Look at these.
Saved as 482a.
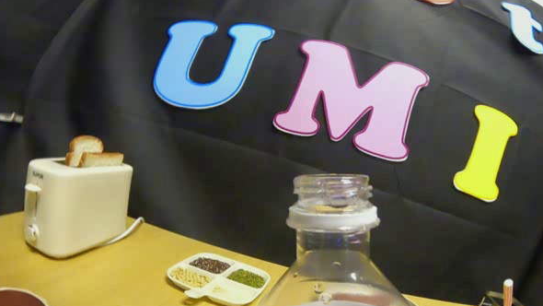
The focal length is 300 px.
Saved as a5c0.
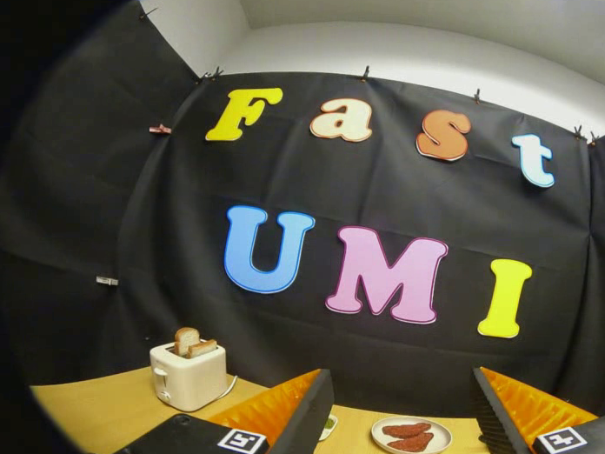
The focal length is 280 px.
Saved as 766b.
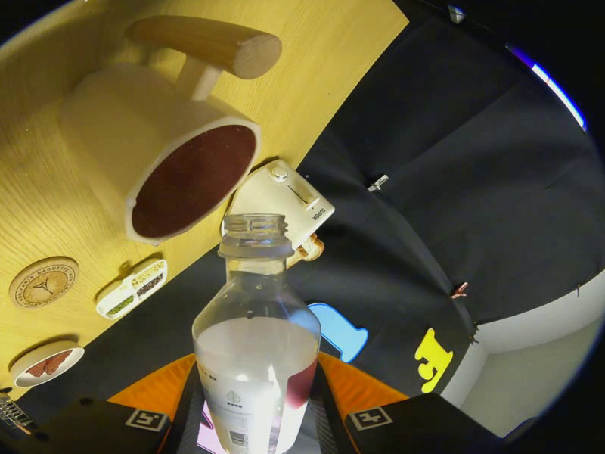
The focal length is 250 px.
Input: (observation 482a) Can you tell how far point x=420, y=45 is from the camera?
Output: The distance between the camera and point x=420, y=45 comes out to 28.2 inches.
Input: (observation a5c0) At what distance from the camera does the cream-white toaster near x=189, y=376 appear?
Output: The camera sees the cream-white toaster near x=189, y=376 at a depth of 22.2 inches.
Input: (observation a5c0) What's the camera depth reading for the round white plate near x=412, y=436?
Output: The round white plate near x=412, y=436 is at a depth of 18.0 inches.
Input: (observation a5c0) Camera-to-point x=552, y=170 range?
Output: Point x=552, y=170 is at a depth of 29.6 inches.
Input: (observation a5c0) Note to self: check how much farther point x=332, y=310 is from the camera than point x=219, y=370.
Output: From the viewpoint, point x=332, y=310 is farther than point x=219, y=370 by approximately 5.8 inches.
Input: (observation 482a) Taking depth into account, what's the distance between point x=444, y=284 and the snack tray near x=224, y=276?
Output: As the crow flies, point x=444, y=284 to the snack tray near x=224, y=276 is 23.6 inches.
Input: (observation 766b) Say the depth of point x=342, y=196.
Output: Point x=342, y=196 lies at roughly 42.7 inches from the camera.
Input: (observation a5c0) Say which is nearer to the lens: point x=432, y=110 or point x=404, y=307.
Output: Between point x=432, y=110 and point x=404, y=307, the lens is nearest to point x=404, y=307.
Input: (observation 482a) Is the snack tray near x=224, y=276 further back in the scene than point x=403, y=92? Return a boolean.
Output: False
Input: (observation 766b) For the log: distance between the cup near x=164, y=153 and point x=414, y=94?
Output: The straight-line distance between the cup near x=164, y=153 and point x=414, y=94 is 42.5 inches.
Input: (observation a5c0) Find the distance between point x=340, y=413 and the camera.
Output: The distance from the camera to point x=340, y=413 is 24.0 inches.
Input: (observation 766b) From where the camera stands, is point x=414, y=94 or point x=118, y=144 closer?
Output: Between point x=414, y=94 and point x=118, y=144, the one closer to the camera is point x=118, y=144.
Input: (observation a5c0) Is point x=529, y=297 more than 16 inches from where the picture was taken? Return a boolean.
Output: True
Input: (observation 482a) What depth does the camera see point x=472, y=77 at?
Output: Point x=472, y=77 has a depth from the camera of 26.9 inches.
